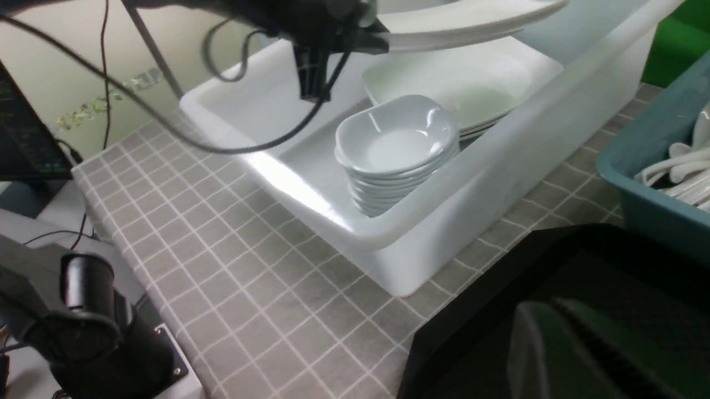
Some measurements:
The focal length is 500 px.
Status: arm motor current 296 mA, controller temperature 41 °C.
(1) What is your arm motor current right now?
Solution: 296 mA
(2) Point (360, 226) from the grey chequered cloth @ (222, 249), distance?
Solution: 28.9 cm
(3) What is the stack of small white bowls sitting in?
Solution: A white plastic tub
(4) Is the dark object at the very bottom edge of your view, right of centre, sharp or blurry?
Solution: Blurry
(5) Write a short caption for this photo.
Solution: Robot gripper handling dishes above a tub
